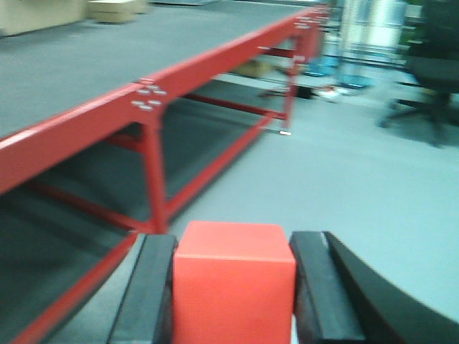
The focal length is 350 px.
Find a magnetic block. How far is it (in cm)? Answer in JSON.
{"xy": [234, 268], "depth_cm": 9.9}
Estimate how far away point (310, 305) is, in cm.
8.7
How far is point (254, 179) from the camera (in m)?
2.13
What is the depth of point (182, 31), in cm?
126.4
